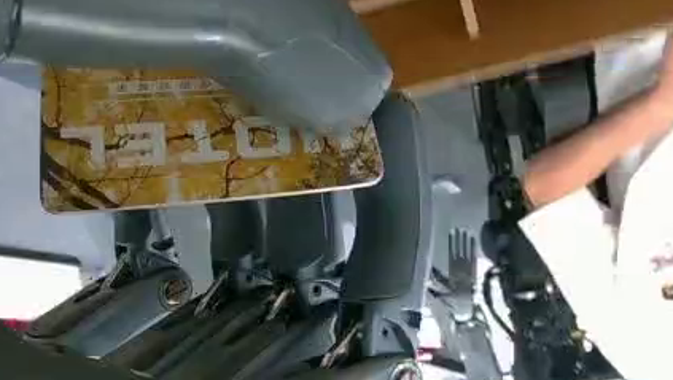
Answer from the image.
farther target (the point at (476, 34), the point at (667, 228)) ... point at (667, 228)
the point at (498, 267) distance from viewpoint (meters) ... 2.04
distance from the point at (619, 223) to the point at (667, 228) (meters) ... 0.07
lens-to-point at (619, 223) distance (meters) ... 0.93
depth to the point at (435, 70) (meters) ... 0.23
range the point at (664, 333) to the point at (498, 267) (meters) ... 1.12
